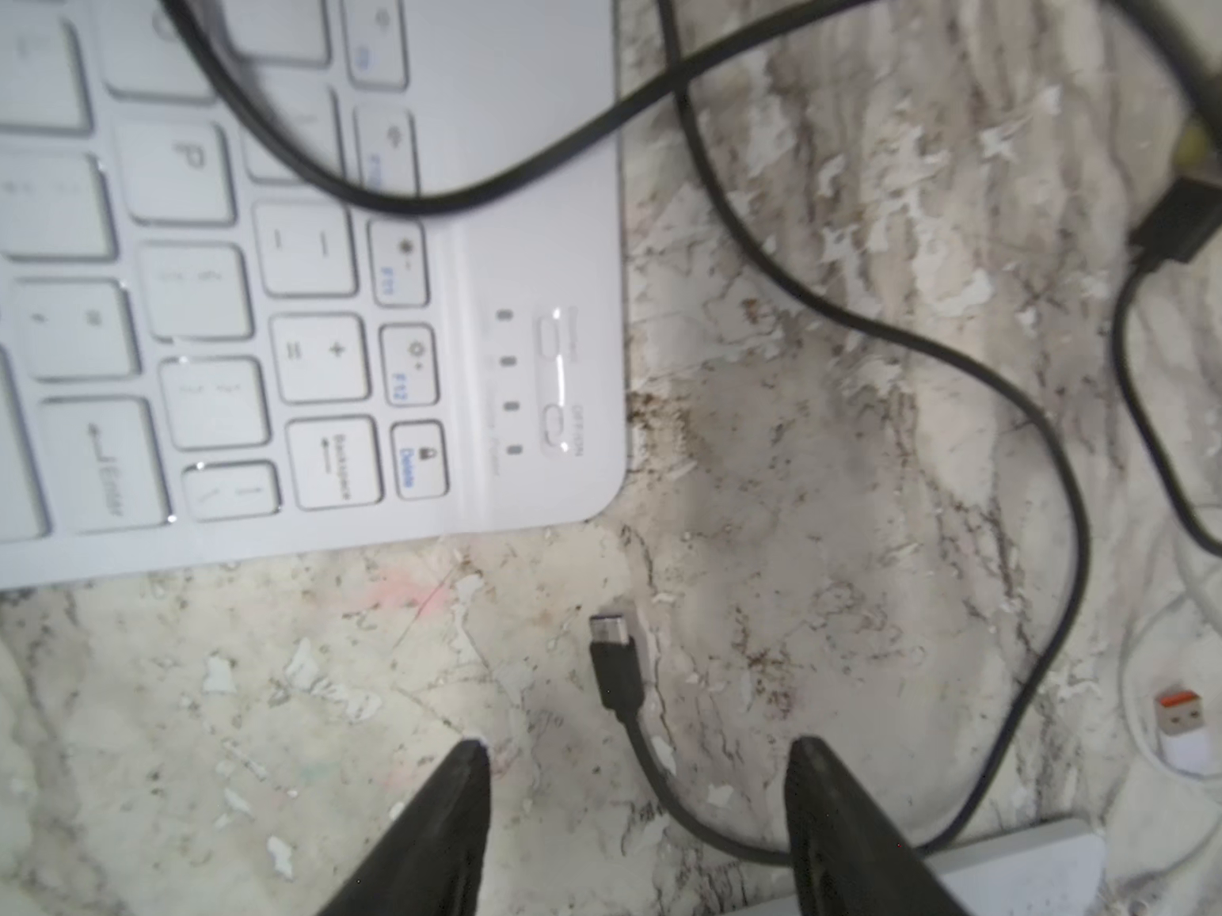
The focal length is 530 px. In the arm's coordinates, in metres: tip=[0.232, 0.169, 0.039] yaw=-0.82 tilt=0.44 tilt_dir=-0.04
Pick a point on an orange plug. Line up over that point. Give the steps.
Orange plug: pixel (1182, 716)
Going straight down, the gripper lands at: (589, 689)
Offset right in the image ≈ 0.220 m
Offset up in the image ≈ -0.046 m
Image right, in the arm's axes = (cos(yaw), sin(yaw)) = (cos(-0.82), sin(-0.82)) = (0.682, -0.731)
Image up, in the arm's axes = (-sin(yaw), cos(yaw)) = (0.731, 0.682)
Move = offset right × image right + offset up × image up = 0.220 × (0.682, -0.731) + (-0.046) × (0.731, 0.682) = (0.116, -0.192) m
New position = tip + move = (0.232, 0.169) + (0.116, -0.192) = (0.348, -0.023) m
Length of the move = √(0.116² + (-0.192)²) = 0.224 m
Already lined up (within 0.02 m)? 0.224 ≥ 0.02, so no
